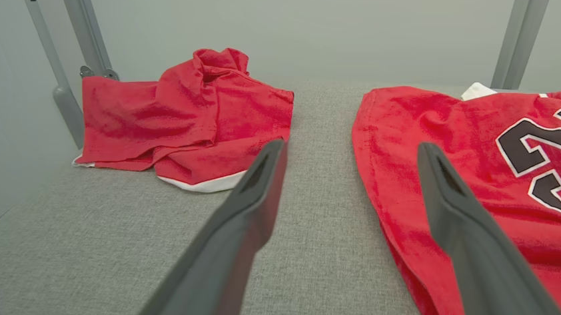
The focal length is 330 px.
Operator: What distance separates the jersey at 477,132 from the camera (meters)? Leave out the unit.
Robot: 0.289
Operator: What distance separates the surface at 33,60 from the camera (meters)? Leave out the unit.
Robot: 0.721
Operator: What distance separates the surface at 108,90 from the camera (meters)? Leave out the unit.
Robot: 0.352
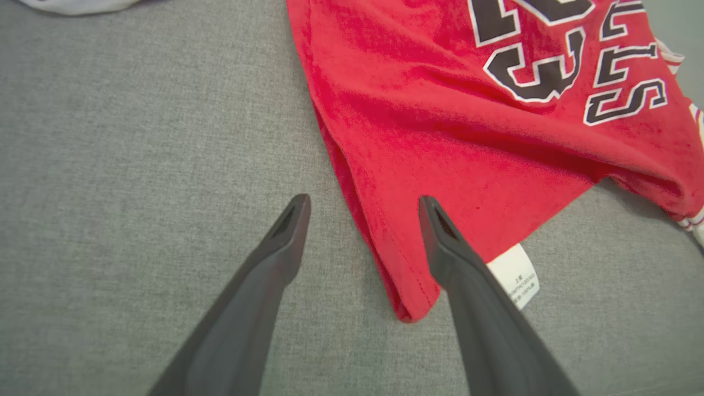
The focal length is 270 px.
Operator: What distance separates the surface at 346,34 from the camera (meters)? Leave out the unit.
Robot: 0.177
Operator: What distance separates the garment at 467,138 from the camera (meters)? Leave out the unit.
Robot: 0.169
Operator: What distance separates the white care tag at 515,275 from the camera (meters)? Leave out the unit.
Robot: 0.152
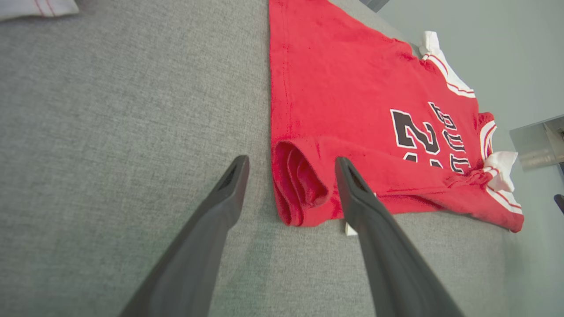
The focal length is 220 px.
Operator: What distance separates the garment at 352,97 from the camera (meters)? Leave out the unit.
Robot: 0.207
Operator: What distance separates the surface at 113,297 from the camera (meters)? Leave out the unit.
Robot: 0.098
Operator: What distance separates the surface at 385,162 from the camera (meters)? Leave out the unit.
Robot: 0.187
